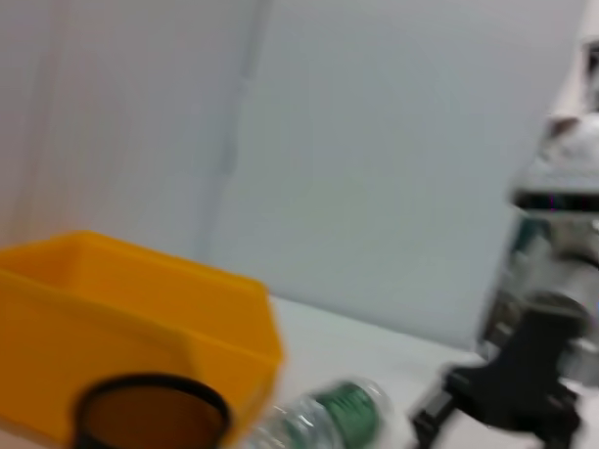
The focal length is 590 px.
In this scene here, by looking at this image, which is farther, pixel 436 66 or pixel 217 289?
pixel 436 66

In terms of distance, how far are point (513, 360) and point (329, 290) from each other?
442 mm

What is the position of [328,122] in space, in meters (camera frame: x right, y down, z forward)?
(0.039, -0.138, 0.805)

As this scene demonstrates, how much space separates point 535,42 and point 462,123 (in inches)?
4.89

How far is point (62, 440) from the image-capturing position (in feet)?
1.398

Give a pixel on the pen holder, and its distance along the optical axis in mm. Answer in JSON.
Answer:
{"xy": [148, 415], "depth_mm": 348}

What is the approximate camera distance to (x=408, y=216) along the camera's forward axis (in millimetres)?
795

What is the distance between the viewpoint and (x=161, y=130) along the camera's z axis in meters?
0.634

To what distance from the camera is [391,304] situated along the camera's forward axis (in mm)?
819

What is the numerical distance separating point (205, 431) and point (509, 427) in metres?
0.195

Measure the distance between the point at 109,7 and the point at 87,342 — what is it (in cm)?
27.2

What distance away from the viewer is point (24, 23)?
409 mm

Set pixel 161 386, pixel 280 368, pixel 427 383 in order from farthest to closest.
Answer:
pixel 427 383, pixel 280 368, pixel 161 386

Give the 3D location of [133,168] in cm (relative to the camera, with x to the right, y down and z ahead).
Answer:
(-16.8, -5.7, 60.4)

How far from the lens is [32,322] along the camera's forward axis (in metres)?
0.414

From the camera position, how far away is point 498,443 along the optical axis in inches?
22.26

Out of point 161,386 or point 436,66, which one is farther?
point 436,66

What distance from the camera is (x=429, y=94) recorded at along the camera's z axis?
766 mm
